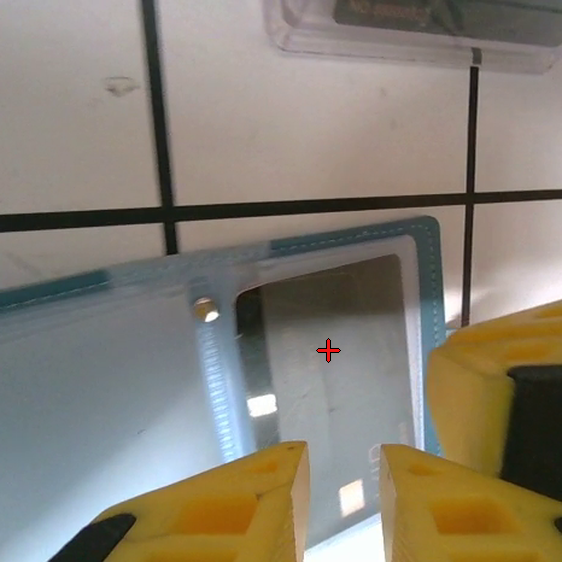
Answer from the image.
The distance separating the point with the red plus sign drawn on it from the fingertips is 5.2 centimeters.
